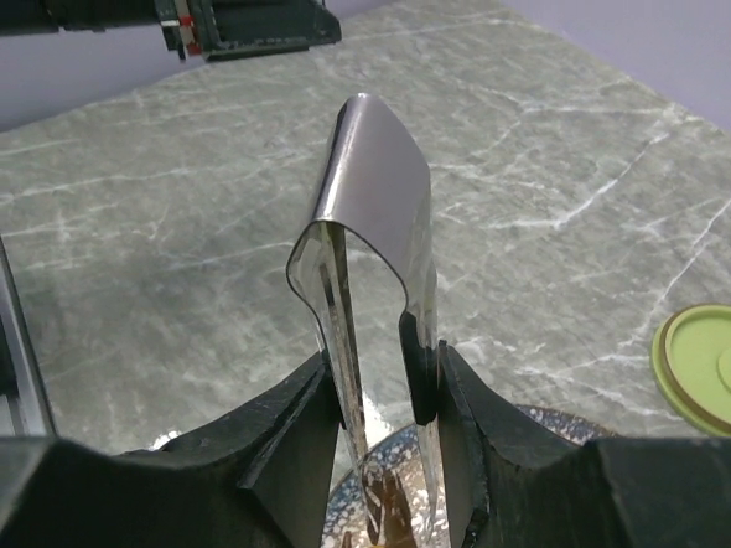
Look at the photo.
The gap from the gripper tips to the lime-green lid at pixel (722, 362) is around thirteen inches.
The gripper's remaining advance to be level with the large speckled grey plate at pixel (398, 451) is two inches.
